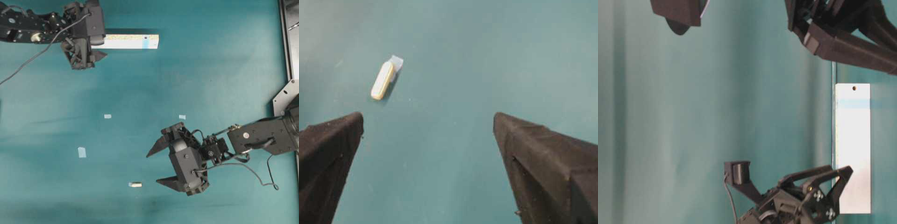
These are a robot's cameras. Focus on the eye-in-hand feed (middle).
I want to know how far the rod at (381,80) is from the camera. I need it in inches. 10.2 in
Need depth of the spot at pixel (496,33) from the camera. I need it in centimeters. 28.6 cm
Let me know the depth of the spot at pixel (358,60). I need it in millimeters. 268 mm
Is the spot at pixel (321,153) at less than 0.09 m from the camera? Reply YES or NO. NO
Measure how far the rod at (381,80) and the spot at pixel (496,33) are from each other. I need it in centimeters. 8.9 cm
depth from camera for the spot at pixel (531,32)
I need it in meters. 0.289 m
